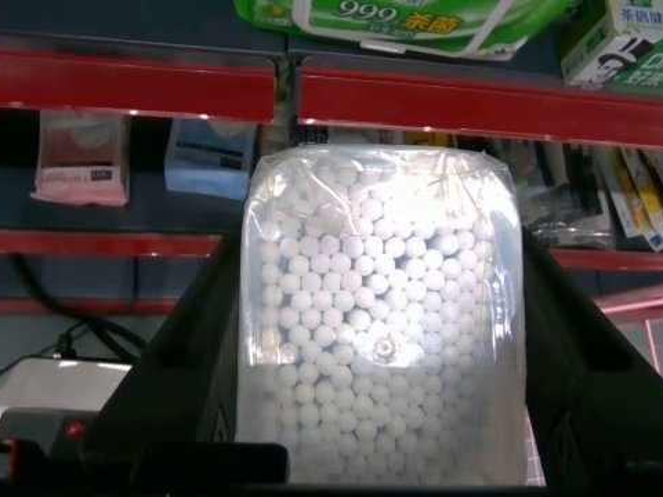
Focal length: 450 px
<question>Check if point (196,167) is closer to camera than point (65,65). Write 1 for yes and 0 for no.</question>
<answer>0</answer>
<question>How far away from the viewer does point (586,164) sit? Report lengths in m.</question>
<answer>0.733 m</answer>
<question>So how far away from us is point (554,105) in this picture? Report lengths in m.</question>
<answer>0.319 m</answer>
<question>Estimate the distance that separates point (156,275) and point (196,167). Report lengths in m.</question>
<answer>0.470 m</answer>
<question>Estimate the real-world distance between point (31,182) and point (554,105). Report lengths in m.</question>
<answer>0.683 m</answer>
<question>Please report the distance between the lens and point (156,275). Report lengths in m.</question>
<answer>1.032 m</answer>
